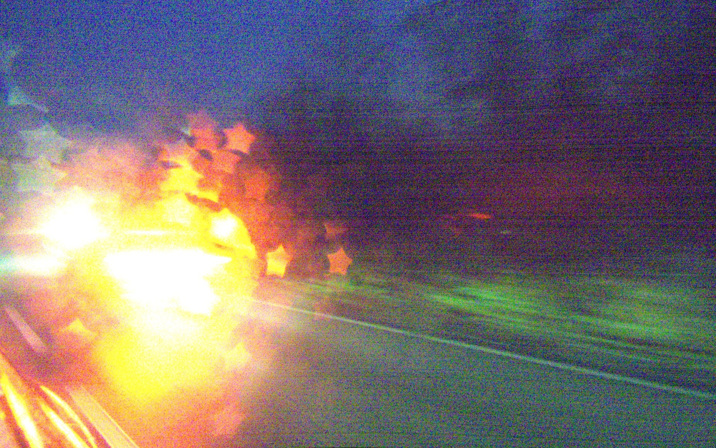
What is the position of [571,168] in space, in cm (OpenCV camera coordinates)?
(562, -137, 957)

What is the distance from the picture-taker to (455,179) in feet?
38.6

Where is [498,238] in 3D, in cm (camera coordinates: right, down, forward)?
(384, 40, 976)

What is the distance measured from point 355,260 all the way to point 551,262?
17.5 feet

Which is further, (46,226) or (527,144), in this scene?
(46,226)

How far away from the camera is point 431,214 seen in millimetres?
11544

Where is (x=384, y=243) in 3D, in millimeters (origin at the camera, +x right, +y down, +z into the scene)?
(1013, 657, 11819)

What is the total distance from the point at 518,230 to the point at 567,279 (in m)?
2.13

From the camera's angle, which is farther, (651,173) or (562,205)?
(562,205)

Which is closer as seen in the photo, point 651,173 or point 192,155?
point 651,173

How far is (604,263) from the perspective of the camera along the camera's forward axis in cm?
780

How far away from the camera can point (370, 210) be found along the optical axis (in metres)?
14.9

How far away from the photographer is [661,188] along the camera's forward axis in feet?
29.7

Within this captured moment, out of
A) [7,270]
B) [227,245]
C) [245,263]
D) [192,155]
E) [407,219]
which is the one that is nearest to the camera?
[245,263]

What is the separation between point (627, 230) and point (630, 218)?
30cm

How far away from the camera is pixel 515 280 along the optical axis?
8.22m

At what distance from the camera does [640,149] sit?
8.67 metres

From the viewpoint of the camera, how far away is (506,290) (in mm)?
8058

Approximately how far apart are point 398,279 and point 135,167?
1149 inches

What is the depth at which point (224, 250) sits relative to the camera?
5.50 meters

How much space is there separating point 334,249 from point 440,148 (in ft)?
16.6

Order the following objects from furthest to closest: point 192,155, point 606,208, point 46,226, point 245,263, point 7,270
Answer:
point 46,226 → point 192,155 → point 7,270 → point 606,208 → point 245,263

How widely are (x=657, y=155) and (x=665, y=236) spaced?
5.80 ft
